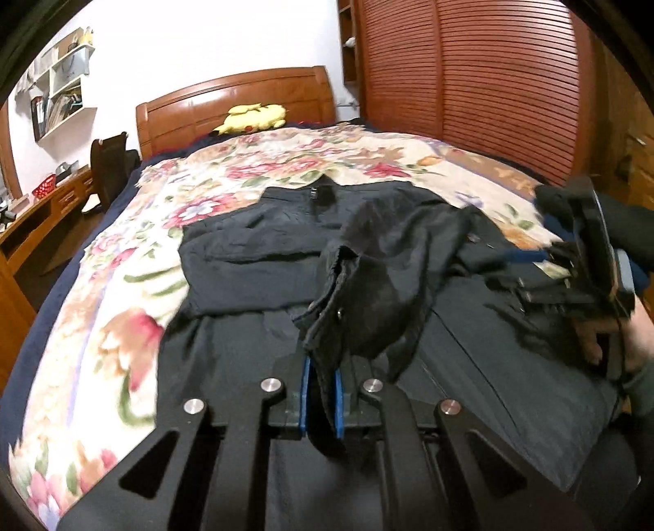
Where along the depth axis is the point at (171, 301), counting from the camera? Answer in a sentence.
The distance between the lens and the point at (171, 301) is 321 millimetres.
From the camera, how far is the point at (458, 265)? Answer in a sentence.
The point at (458, 265) is at a depth of 302 millimetres.
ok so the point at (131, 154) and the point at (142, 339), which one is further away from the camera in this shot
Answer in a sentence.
Of the two, the point at (131, 154) and the point at (142, 339), the farther is the point at (131, 154).
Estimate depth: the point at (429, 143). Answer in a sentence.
The image puts the point at (429, 143) at a depth of 752 millimetres.
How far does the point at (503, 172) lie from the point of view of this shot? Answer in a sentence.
Relative to the camera, the point at (503, 172) sits at a depth of 562 millimetres.
